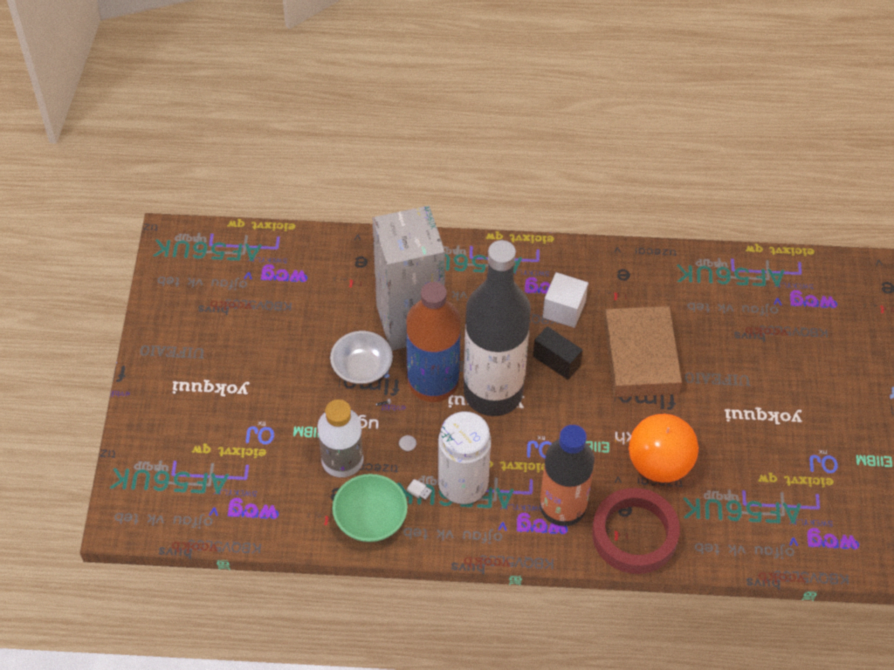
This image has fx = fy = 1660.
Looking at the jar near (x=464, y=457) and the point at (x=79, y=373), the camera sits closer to the jar near (x=464, y=457).
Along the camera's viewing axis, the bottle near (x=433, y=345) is 6.5 feet out.
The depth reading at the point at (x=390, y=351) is 6.9 feet.
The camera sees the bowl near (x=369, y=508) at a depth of 6.6 feet.
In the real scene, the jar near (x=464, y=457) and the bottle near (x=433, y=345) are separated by 0.5 feet, point to point.
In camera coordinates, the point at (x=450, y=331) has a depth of 6.5 feet.
